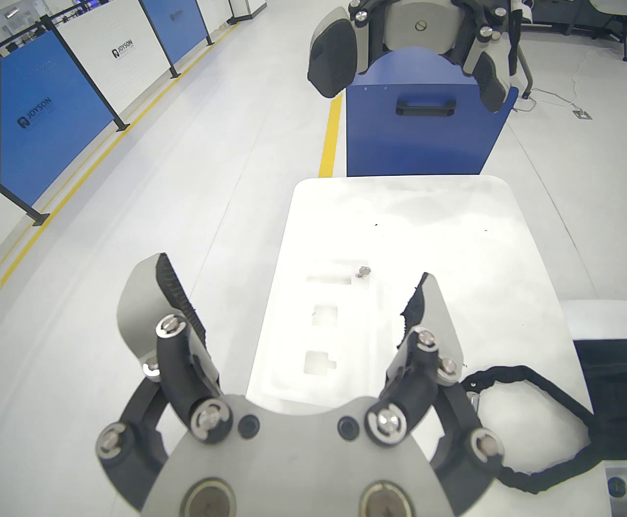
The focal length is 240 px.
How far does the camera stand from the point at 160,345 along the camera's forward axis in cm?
7.6

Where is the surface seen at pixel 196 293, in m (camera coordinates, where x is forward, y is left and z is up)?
(1.303, 0.582, -0.169)

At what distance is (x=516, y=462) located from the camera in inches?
12.35

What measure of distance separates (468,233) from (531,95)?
255.1cm

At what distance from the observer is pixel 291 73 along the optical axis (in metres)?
2.75

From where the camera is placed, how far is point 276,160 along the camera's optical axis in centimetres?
184.9

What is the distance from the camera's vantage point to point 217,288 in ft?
4.25

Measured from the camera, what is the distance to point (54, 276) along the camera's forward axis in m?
1.56

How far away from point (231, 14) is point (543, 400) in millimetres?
7244

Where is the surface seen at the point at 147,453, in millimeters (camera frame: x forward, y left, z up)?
(64, 45, -56)

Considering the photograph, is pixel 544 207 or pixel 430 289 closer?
pixel 430 289

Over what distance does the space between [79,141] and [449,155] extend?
3.38 meters

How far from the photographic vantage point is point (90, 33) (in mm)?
2192

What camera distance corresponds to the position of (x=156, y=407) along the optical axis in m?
0.08

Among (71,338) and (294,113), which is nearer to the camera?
(71,338)

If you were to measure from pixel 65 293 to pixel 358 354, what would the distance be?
6.446 ft

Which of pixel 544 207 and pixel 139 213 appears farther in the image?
pixel 139 213
